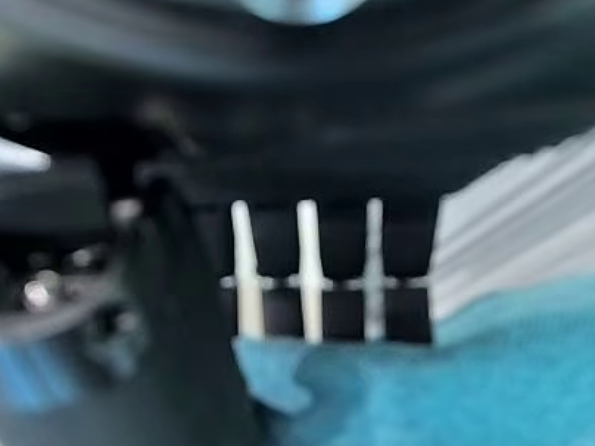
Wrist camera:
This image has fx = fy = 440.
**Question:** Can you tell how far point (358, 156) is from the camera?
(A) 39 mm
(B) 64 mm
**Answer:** B

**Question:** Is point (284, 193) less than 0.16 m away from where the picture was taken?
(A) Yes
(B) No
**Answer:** A

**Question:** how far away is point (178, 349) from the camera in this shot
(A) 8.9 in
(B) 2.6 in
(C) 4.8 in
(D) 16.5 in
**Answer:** B

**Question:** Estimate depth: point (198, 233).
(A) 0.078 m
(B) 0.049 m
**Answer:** A

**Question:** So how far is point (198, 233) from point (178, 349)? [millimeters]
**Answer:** 20 mm

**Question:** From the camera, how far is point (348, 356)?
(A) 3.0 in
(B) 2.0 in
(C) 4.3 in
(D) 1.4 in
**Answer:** C

